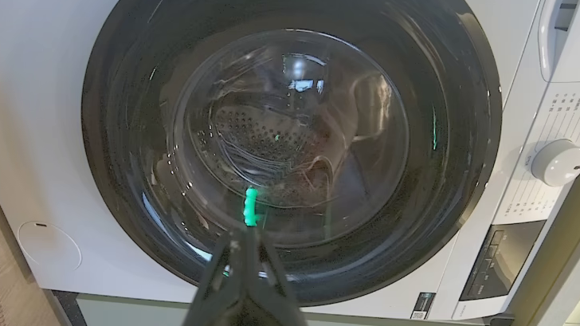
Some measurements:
Input: In the picture, is moving to the round knob at (x=558, y=163) from the centre a move away from or towards the right edge?
A) away from
B) towards
Output: B) towards
Input: From the point of view of a person staring straight into this camera, is the round knob at (x=558, y=163) toward their left or right?
A) left
B) right
Output: A) left
